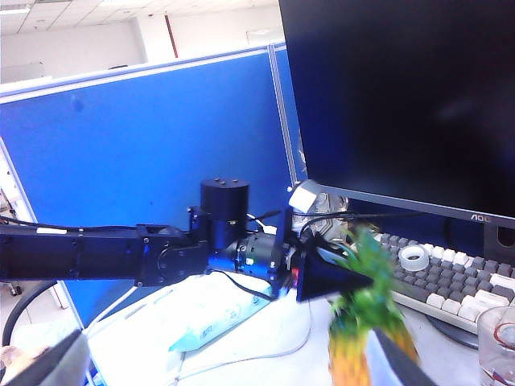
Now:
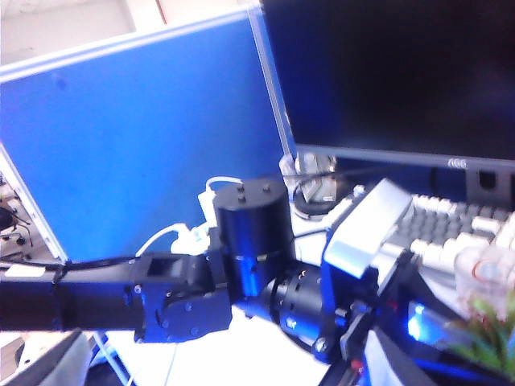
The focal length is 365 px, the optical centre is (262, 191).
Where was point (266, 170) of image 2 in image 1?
[274, 207]
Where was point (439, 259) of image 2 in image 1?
[458, 314]
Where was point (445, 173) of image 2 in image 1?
[460, 224]
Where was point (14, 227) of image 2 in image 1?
hidden
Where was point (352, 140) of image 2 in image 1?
[371, 184]
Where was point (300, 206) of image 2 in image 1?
hidden
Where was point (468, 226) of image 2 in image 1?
[487, 283]
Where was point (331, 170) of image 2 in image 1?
[343, 211]
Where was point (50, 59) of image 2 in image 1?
[70, 80]
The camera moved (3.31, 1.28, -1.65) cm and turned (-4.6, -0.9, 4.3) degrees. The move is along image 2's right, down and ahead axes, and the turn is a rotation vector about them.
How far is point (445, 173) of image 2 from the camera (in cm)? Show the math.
Same point in image 1: (460, 224)
Lens distortion: small
Without the rotation = (460, 224) rotated by (4.6, 0.9, -4.3) degrees = (468, 180)
Disparity in x = 468 - 445 = 23 px
Pixels from centre = 468 - 262 = 206 px
Depth = (focal length * move right - pixels from centre * move ahead) / disparity = (365 * 3.31 - 206 * (-1.65)) / 23 = (1208.15 - (-339.9)) / 23 = 1548.05 / 23 = 67.3 cm
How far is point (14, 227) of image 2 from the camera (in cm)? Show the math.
Same point in image 1: hidden, so can't triangulate
Depth: about 304.3 cm
